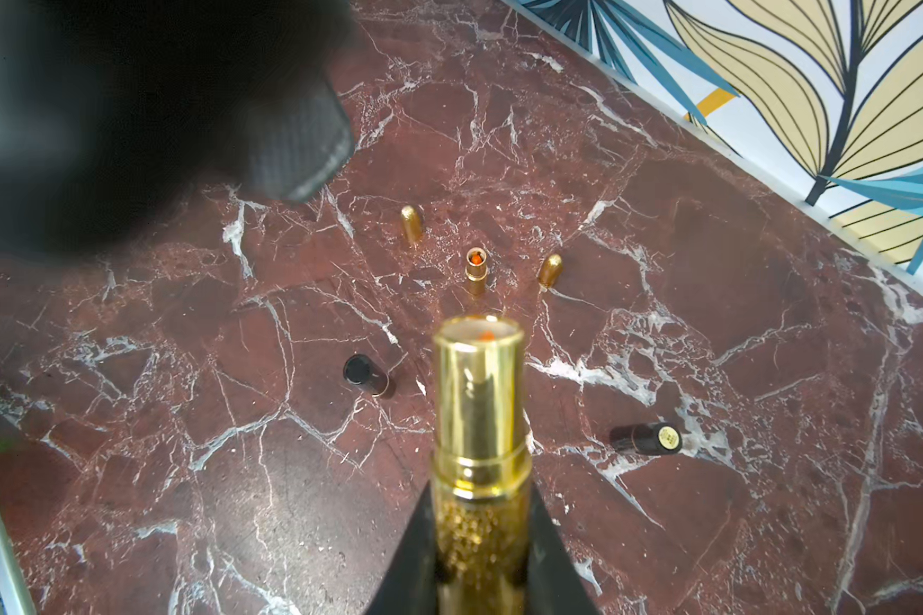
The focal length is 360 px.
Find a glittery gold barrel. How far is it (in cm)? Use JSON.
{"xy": [480, 457], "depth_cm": 6.0}
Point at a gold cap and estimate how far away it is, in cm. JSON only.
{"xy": [550, 269], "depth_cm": 32.3}
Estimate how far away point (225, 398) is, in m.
0.309
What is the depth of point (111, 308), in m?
0.339
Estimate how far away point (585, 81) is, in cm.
45.0
